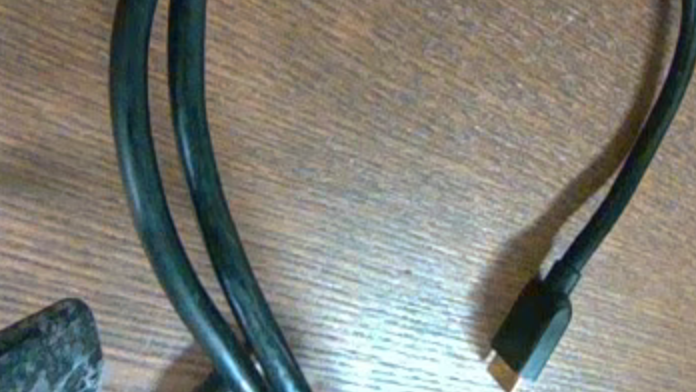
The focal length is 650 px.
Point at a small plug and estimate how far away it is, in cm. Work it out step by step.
Pixel: (535, 325)
Endpoints: (502, 322), (550, 351)
Apparent size = √((550 - 502)² + (351 - 322)²) = 56 px
Physical size ≈ 1.4 cm
Depth = focal length · physical size / apparent size = 650 · 1.4 / 56 = 16.2 cm
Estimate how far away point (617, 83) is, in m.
0.170
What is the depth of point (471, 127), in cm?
15.8
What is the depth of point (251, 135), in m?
0.139
